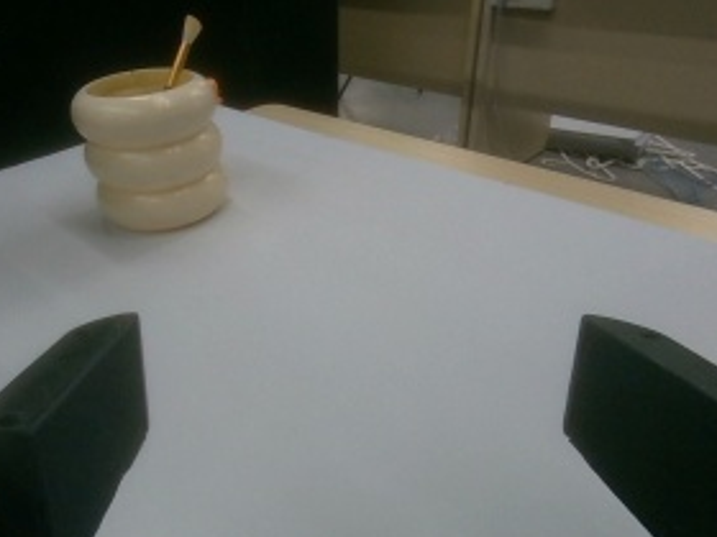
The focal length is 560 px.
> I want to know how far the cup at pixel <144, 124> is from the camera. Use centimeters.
Approx. 36.7 cm
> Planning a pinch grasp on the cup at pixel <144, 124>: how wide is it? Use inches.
Approx. 3.9 in
